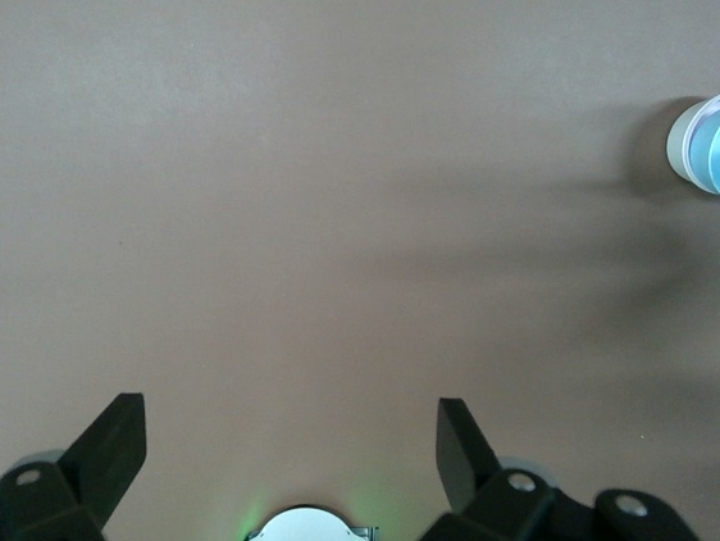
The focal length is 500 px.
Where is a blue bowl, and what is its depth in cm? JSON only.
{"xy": [710, 142], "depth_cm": 52.9}
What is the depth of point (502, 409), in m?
0.674
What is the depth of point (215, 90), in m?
0.590
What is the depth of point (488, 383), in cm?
66.7
